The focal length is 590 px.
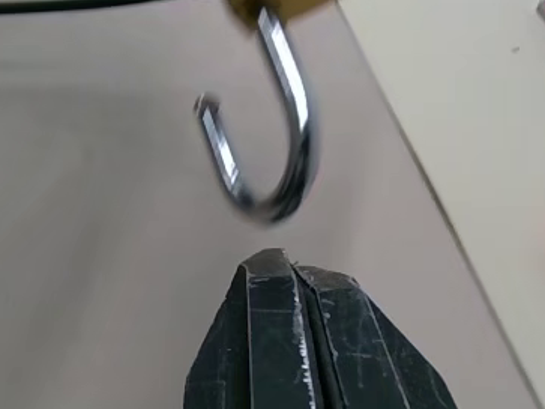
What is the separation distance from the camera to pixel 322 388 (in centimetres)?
6.6

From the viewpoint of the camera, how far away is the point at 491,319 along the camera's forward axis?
26.3 cm

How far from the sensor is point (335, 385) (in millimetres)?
65

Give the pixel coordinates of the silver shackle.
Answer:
(299, 133)

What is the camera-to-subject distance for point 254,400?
6.1 cm

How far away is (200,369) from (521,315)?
0.236 metres

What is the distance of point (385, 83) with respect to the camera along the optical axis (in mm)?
346

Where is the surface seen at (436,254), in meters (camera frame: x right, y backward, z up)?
(0.076, -0.277, -0.023)

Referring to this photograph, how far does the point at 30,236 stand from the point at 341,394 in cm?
18.2

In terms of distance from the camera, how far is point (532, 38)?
0.432 meters

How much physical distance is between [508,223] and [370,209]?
77mm

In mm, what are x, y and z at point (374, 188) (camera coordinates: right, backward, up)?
(49, -291, 8)

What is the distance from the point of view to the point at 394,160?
308mm

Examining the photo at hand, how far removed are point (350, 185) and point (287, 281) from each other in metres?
0.212

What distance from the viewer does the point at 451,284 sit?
0.269m
